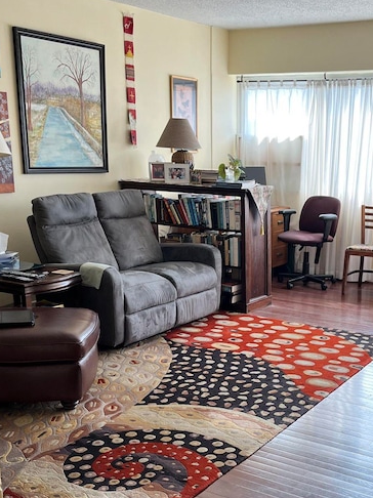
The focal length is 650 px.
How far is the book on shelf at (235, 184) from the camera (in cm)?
551.2
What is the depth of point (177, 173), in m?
5.781
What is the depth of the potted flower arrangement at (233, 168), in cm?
564.1
